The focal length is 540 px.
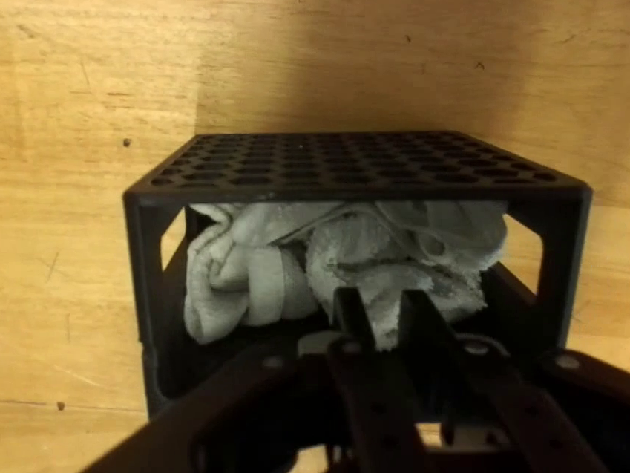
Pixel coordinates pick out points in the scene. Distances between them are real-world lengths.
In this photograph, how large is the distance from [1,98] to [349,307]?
0.22 meters

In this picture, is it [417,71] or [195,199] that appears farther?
[417,71]

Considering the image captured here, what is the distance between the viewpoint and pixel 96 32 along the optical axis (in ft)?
0.85

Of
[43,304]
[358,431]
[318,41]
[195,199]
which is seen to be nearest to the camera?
[358,431]

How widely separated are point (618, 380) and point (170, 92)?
9.03 inches

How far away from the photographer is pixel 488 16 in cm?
26.8

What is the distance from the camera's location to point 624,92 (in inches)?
11.11

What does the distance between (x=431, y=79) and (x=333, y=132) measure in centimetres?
5.4

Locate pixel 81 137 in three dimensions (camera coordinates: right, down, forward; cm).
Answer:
(-12.0, -5.1, 27.5)

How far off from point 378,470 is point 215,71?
0.23 metres

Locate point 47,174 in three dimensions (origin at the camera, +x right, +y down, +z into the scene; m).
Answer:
(-0.141, -0.033, 0.280)

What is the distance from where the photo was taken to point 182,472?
0.09 metres

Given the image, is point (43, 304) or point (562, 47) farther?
point (43, 304)

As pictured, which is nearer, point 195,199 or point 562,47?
point 195,199

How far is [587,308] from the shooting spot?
12.57 inches

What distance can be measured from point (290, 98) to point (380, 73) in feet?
0.15

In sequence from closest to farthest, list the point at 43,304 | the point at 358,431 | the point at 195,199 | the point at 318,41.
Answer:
the point at 358,431 < the point at 195,199 < the point at 318,41 < the point at 43,304

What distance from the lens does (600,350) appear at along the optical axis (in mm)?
329

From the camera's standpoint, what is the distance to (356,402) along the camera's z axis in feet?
0.32

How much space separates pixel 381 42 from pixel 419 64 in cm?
2.2

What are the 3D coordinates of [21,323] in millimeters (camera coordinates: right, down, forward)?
(-171, 50, 306)

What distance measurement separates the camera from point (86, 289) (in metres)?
0.30

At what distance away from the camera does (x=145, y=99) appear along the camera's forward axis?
0.889 feet
